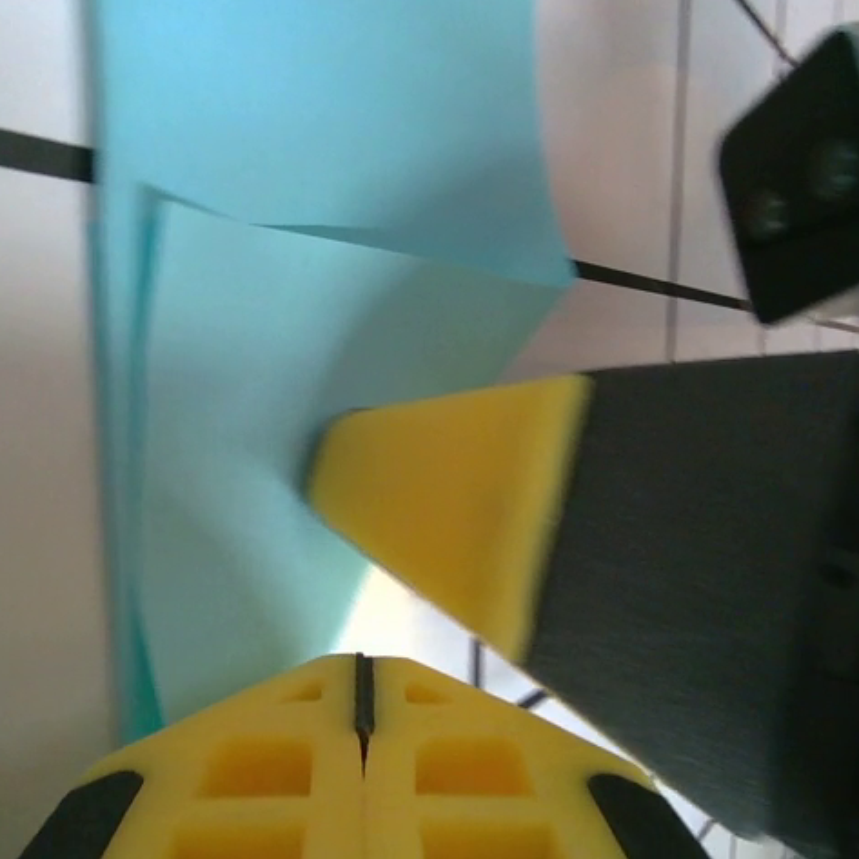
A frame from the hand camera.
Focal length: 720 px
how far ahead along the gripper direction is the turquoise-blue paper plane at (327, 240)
43 mm
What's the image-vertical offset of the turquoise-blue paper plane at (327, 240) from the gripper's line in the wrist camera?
49 mm up
